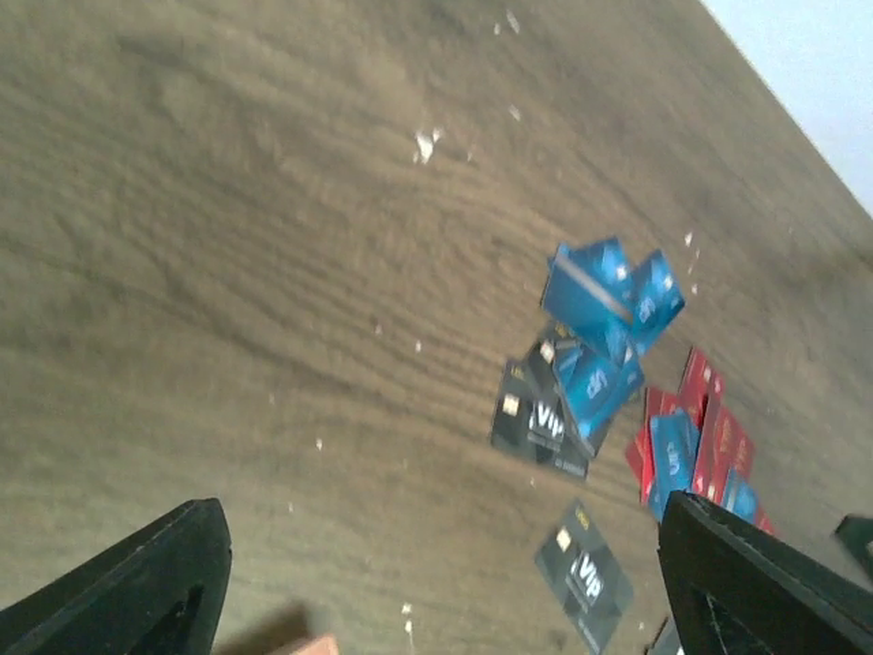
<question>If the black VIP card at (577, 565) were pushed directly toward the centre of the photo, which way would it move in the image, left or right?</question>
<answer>Left.</answer>
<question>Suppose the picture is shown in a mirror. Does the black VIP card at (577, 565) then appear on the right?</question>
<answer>No.</answer>
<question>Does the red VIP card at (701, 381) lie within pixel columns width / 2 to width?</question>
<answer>Yes.</answer>
